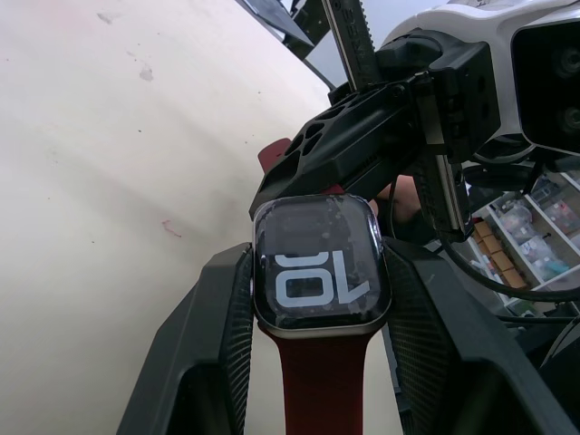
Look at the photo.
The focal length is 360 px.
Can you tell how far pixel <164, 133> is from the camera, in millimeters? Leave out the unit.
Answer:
211
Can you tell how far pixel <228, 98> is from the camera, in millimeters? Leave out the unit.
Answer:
296
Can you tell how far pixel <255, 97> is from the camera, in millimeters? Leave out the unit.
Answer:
334
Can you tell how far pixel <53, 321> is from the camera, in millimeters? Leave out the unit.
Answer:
113
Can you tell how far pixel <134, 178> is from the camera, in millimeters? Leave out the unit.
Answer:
174
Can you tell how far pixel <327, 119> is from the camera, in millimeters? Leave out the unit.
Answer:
128
